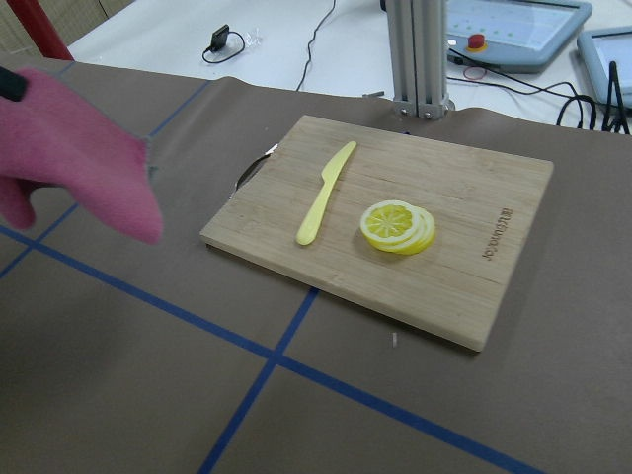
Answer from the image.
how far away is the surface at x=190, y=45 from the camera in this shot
117.6 cm.
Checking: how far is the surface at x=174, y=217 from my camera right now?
58.5 cm.
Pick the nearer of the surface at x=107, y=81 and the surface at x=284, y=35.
The surface at x=107, y=81.
